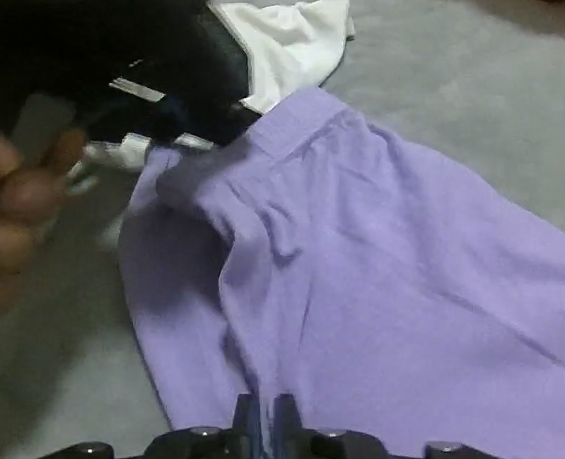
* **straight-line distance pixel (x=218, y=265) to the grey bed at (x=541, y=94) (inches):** 8.5
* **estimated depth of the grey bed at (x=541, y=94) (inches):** 10.9
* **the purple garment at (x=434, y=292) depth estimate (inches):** 6.3
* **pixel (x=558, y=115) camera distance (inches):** 10.2
